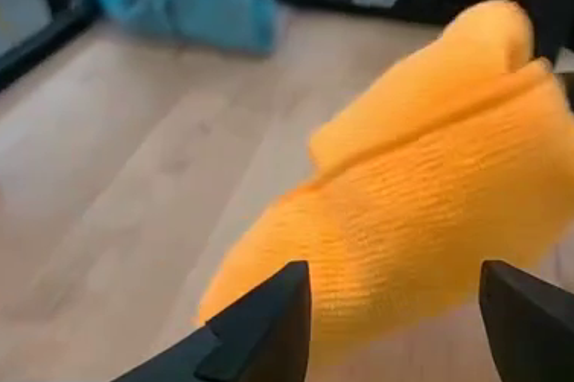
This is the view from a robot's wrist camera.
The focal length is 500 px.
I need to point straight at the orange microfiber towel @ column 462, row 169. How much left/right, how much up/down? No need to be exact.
right 2 centimetres / up 2 centimetres
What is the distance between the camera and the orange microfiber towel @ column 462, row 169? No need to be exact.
13 centimetres
